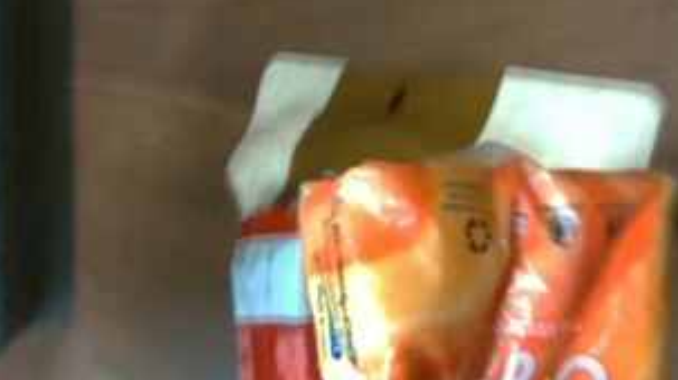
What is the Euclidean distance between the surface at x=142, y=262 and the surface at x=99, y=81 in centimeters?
The direct distance between the surface at x=142, y=262 and the surface at x=99, y=81 works out to 10.3 centimetres.

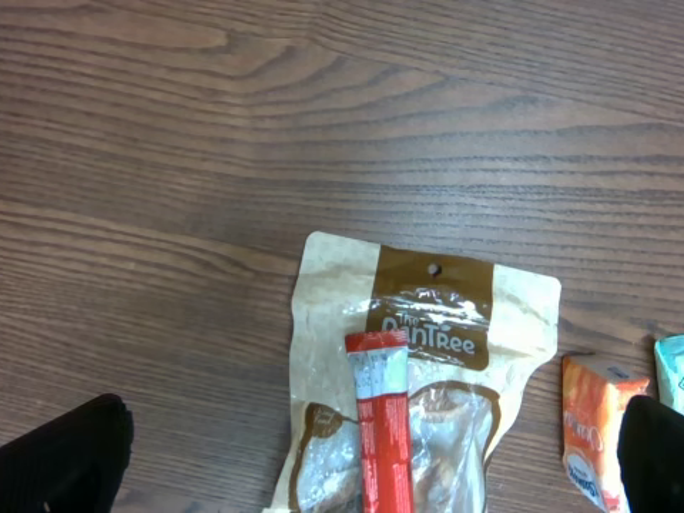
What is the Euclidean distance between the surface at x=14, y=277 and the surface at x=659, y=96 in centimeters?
The direct distance between the surface at x=14, y=277 and the surface at x=659, y=96 works out to 40.3 centimetres.

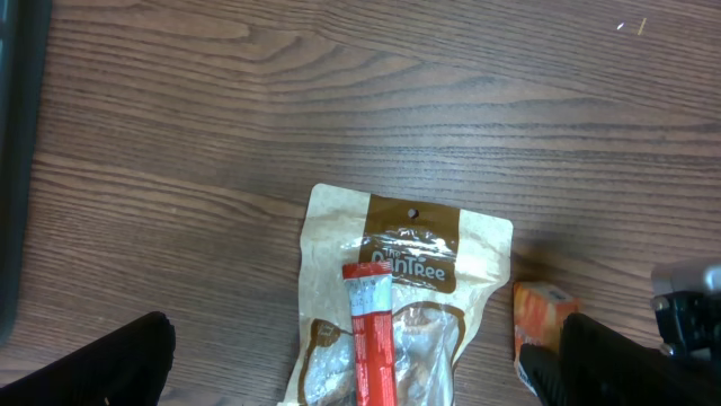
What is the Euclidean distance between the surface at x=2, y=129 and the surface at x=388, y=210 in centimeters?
The direct distance between the surface at x=2, y=129 and the surface at x=388, y=210 works out to 27.7 centimetres.

